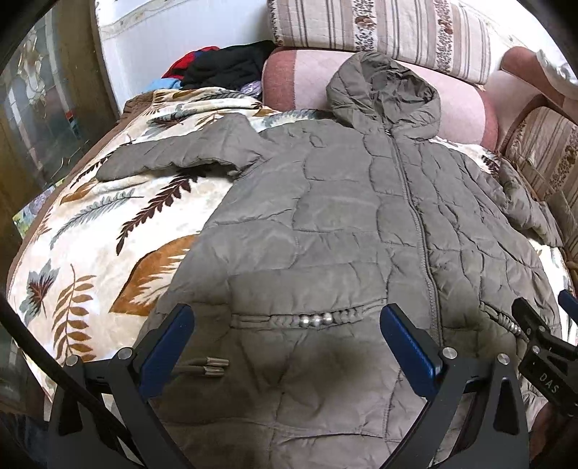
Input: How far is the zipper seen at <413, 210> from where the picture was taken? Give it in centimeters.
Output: approximately 26.3 centimeters
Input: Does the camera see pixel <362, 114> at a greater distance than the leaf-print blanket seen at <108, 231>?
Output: yes
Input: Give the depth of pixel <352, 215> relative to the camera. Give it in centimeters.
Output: approximately 24.6 centimeters
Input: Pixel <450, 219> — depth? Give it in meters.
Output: approximately 0.250 meters
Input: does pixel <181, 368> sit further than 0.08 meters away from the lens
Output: yes
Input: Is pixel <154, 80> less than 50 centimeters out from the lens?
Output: no
